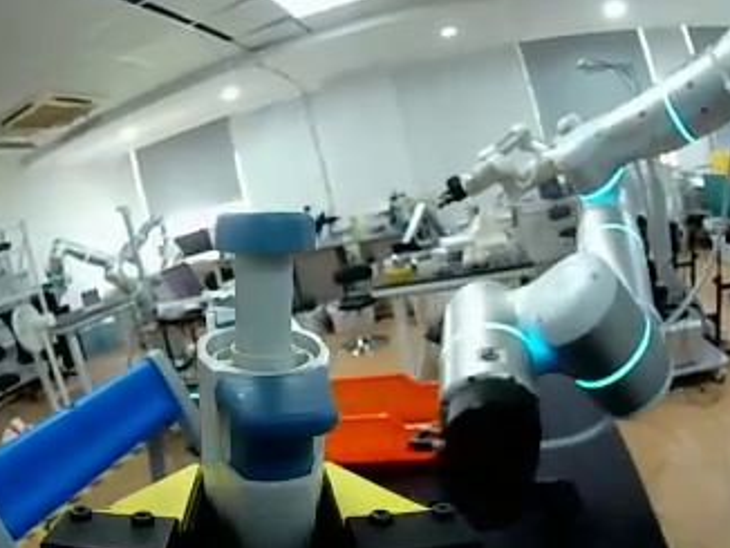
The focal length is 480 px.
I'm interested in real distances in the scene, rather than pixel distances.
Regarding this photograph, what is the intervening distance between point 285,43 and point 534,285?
3935 millimetres

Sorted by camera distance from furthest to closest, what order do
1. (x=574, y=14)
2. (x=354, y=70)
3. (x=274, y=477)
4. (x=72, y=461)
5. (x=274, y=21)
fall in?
(x=354, y=70), (x=574, y=14), (x=274, y=21), (x=72, y=461), (x=274, y=477)

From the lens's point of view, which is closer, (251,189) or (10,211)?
(10,211)

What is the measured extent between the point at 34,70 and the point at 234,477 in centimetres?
365.0

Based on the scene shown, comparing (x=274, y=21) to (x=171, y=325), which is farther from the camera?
(x=274, y=21)

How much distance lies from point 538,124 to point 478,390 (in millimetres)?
5362

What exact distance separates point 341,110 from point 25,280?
13.341 feet

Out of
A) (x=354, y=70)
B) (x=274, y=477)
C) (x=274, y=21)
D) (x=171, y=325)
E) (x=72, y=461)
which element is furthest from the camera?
(x=354, y=70)

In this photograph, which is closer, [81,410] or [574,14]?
[81,410]

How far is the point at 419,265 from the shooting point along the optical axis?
7.043 ft

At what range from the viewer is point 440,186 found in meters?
5.34

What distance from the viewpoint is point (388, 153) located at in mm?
5391

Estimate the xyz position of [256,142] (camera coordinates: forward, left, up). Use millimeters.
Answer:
(5655, 1302, 1656)

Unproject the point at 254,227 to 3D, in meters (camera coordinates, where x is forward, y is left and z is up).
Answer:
(0.078, 0.019, 0.008)

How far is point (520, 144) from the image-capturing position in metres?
2.71

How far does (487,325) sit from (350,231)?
4.30 m

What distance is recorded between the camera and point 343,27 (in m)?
3.65

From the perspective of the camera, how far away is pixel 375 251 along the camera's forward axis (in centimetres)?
445.3

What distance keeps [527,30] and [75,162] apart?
564.6 cm

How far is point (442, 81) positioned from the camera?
510.2cm

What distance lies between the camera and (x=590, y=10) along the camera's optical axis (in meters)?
3.82

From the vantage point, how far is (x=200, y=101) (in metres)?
4.56

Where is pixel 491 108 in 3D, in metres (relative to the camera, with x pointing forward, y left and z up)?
(5.066, -1.499, 1.851)
